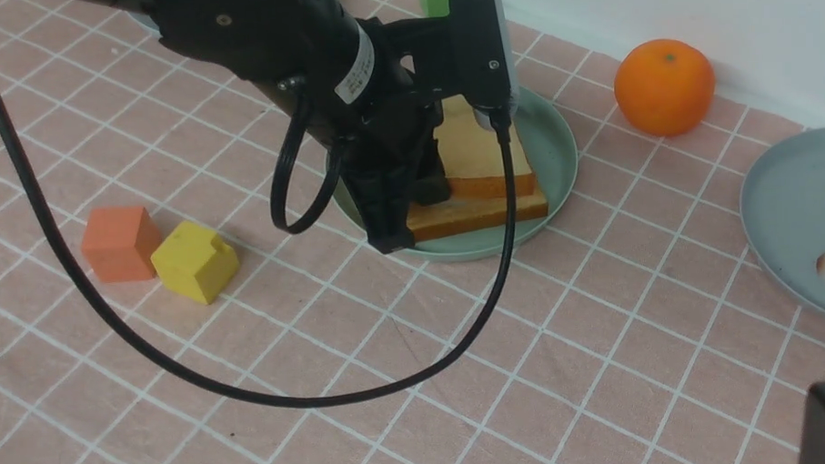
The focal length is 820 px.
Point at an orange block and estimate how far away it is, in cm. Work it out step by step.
Pixel: (120, 239)
Opposite edges: (121, 206), (121, 281)
Size in pixels = 281 − 206 = 75 px
True size ≈ 5.1 cm
Distance from the camera = focal length × true size ÷ size in pixels = 820 × 5.1 ÷ 75 = 55.8 cm
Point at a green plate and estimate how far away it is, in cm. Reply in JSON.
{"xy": [540, 126], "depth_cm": 66.3}
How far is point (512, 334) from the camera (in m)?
0.55
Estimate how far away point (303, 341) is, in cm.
54.1
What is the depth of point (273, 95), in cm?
38.9
